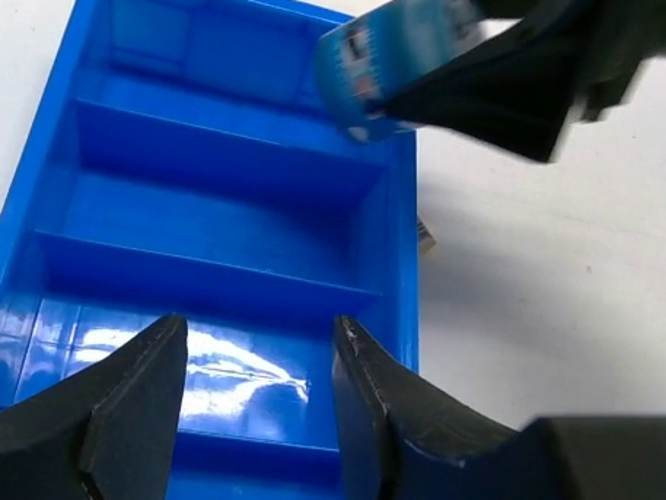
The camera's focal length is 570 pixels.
**Question:** Tell me if the spot at pixel <588, 126> is farther away than the spot at pixel <34, 25>.
**Answer:** Yes

**Question:** what is distance of the spot at pixel <522, 163> to the camera
I need it in centimetres. Number only.
**Answer:** 47.4

**Question:** How far from the camera would you say the spot at pixel <413, 187> is (centimetres)? Number only.
**Answer:** 31.9

**Question:** Between the spot at pixel <25, 178> and the spot at pixel <296, 94>, how much farther out is the latter (centimetres)? Number only.
**Answer:** 15.5

**Question:** How far apart are the spot at pixel <522, 163> and the spot at pixel <25, 178> in real space, point to point (centimetres)? Number only.
**Answer:** 36.9

**Question:** Where along the depth axis is the spot at pixel <573, 324>, counting from the camera (centimetres)? Number only.
**Answer:** 42.2

**Question:** Taking depth into account, what's the distance between the spot at pixel <296, 94> and the spot at pixel <588, 126> (centimetres)? Number only.
**Answer:** 27.1

